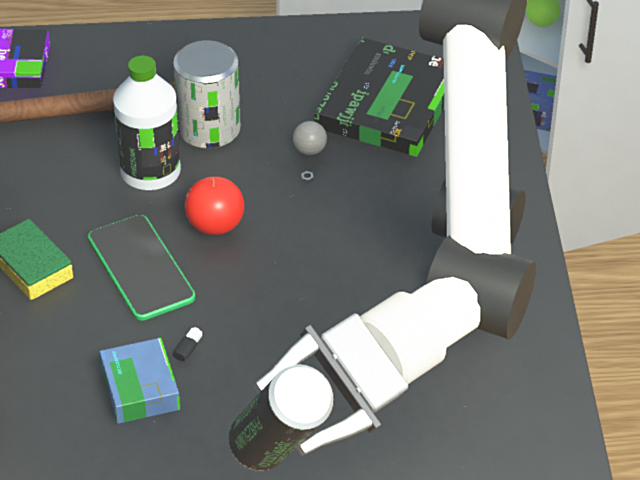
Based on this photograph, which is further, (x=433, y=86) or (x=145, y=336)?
(x=433, y=86)

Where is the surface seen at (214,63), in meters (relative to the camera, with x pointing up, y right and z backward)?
(0.202, -0.121, -2.213)

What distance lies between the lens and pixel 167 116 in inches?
85.06

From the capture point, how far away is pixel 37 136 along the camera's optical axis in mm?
2288

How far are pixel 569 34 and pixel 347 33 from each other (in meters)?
0.763

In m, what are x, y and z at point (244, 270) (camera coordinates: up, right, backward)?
(-0.034, -0.083, -2.134)

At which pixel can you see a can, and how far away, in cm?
[207, 94], 220.9 cm

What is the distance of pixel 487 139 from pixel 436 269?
0.418ft

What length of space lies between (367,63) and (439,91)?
3.92 inches

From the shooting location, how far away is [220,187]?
2140 mm

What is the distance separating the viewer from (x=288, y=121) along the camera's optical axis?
2308 millimetres

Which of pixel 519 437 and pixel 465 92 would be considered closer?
pixel 465 92

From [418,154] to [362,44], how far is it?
184mm

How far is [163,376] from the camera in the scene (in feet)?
6.525

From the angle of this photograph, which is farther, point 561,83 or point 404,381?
point 561,83

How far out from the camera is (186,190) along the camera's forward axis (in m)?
2.224

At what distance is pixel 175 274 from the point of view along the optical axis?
2.118 m

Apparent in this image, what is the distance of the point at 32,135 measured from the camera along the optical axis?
2289 millimetres

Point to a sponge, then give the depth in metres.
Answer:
(33,259), 2.107 metres
